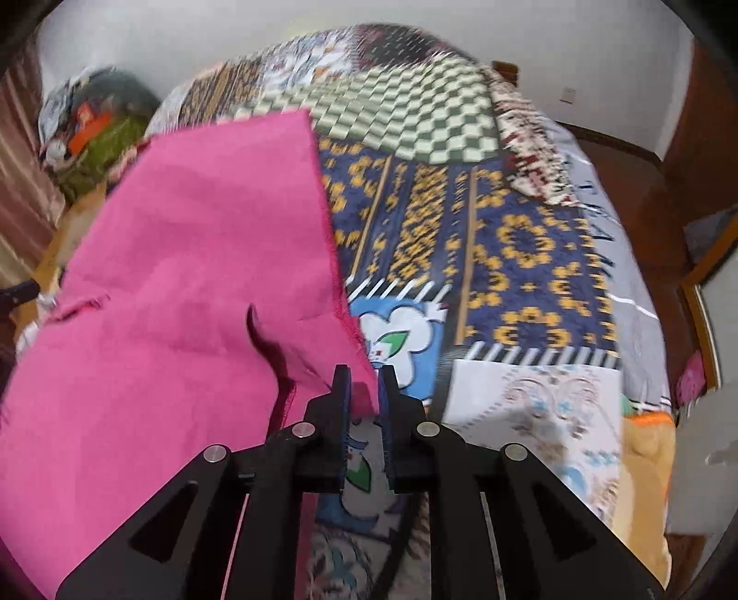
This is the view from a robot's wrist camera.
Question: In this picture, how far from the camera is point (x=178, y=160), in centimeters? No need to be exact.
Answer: 19cm.

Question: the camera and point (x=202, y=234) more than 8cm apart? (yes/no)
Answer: yes

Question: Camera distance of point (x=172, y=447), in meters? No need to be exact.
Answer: About 0.12m.

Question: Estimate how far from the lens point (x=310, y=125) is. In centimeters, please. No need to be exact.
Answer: It's roughly 21cm from the lens.

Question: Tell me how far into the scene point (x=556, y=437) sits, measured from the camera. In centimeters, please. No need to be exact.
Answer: Point (x=556, y=437) sits about 10cm away.

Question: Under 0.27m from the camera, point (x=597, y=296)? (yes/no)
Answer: yes

